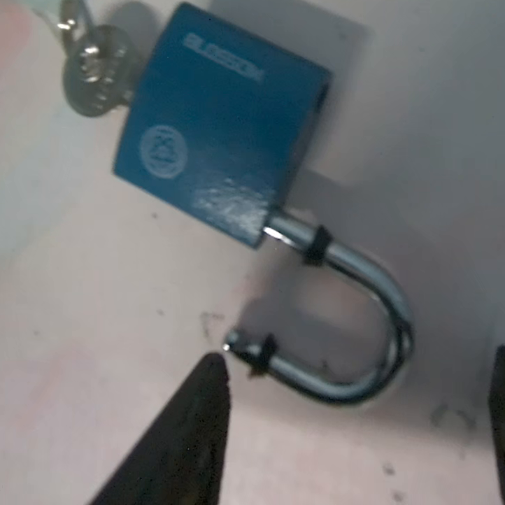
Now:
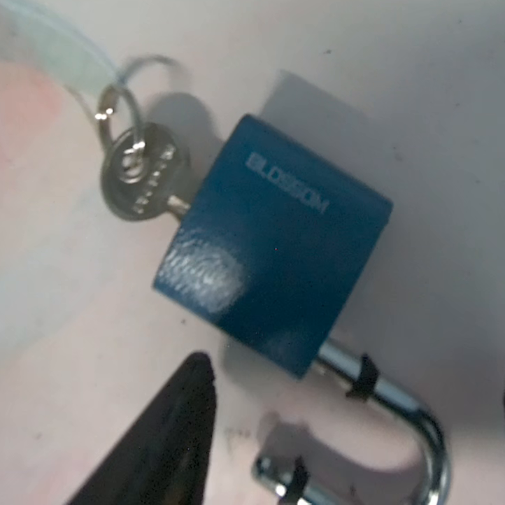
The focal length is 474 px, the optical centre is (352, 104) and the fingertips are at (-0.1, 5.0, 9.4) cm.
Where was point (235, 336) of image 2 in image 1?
[191, 213]
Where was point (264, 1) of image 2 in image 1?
out of view
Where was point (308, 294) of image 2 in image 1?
[255, 164]
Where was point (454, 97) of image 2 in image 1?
out of view
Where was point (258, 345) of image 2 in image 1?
[213, 221]
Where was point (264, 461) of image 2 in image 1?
[233, 335]
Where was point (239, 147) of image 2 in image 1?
[176, 29]
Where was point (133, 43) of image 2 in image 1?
out of view
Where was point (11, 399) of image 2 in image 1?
[11, 299]
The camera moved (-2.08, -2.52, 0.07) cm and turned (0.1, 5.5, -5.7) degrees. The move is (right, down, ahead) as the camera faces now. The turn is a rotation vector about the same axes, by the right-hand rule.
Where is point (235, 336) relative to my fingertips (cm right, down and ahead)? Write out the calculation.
Match in image 1: (191, 213)
Lens distortion: small
With the camera's turn undone = (191, 213) rotated by (-0.1, -5.5, 5.7) degrees = (128, 199)
Disparity in y = 199 - 336 = -137 px
Pixels from centre = 199 - 104 = 95 px
Depth = (focal length · move down - pixels from centre · move ahead) / disparity = (474 · (-2.52) - 95 · 0.07) / (-137) = (-1194.48 - 6.65) / (-137) = -1201.13 / (-137) = 8.8 cm
Right of the camera ≈ -2.2 cm
Down from the camera ≈ 4.0 cm
Offset = (right, down, depth) - fingertips = (-2.2, 4.0, 8.8) - (-0.1, 5.0, 9.4) = (-2.1, -1.0, -0.6) cm
Between the fingers? maybe
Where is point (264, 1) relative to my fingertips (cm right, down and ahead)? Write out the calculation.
Match in image 1: out of view, so can't triangulate
Estimated depth ≈ 10.5 cm
Right of the camera = (x - centre x) · depth / focal length = (264 - 352) · 10.5 / 474 = -1.9 cm
Down from the camera = (y - centre y) · depth / focal length = (1 - 104) · 10.5 / 474 = -2.3 cm
Offset = (right, down, depth) - fingertips = (-1.9, -2.3, 10.5) - (-0.1, 5.0, 9.4) = (-1.8, -7.3, 1.1) cm
Between the fingers? no
